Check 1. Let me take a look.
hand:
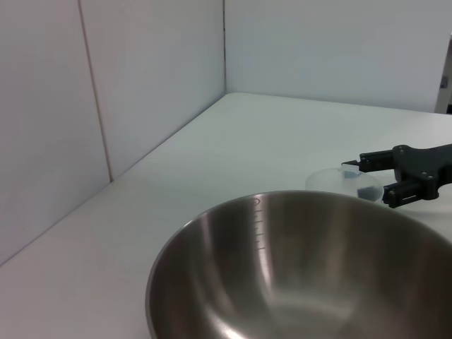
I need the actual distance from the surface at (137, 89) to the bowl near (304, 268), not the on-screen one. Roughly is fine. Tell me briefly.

36 cm or so.

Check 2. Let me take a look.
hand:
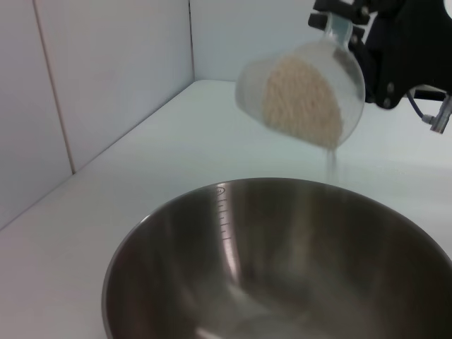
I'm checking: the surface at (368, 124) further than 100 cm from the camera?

No.

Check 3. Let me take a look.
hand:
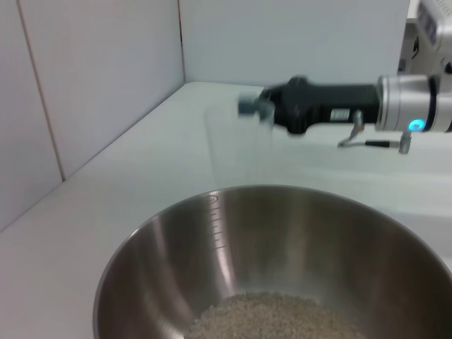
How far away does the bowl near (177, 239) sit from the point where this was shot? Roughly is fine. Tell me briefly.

Looks like 34 cm.

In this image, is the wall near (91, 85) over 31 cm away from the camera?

Yes.

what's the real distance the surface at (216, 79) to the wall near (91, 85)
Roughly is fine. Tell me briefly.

32 cm

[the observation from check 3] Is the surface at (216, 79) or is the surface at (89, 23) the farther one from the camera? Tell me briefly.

The surface at (216, 79) is further.

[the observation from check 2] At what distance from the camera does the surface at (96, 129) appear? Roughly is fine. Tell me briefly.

Maybe 60 cm.

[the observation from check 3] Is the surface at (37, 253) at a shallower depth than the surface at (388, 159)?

Yes.

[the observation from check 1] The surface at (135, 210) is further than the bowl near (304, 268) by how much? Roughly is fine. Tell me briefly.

About 13 cm.

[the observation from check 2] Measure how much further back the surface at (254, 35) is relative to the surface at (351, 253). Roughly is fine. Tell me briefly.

Just about 43 cm.

